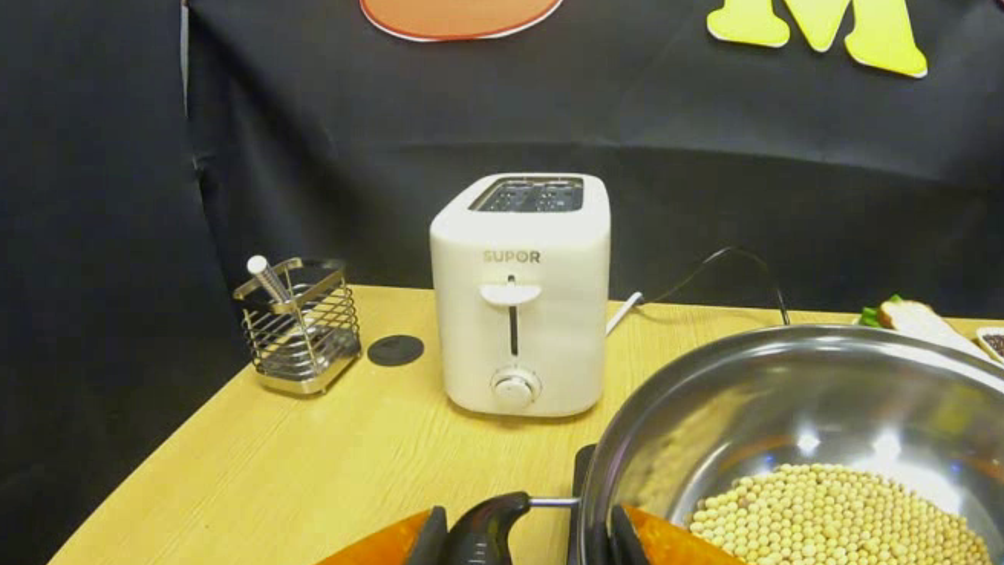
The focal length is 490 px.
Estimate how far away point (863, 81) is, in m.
0.53
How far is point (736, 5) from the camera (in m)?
0.52
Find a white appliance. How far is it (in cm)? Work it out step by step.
Position in the image: (522, 228)
Endpoints: (436, 294), (606, 294)
Apparent size = 606 - 436 = 170 px
Real size: about 12.0 cm
Distance = focal length * real size / apparent size = 490 * 12.0 / 170 = 34.6 cm
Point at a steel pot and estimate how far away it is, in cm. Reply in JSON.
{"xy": [862, 397], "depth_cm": 23.9}
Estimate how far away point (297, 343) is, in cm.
37.1
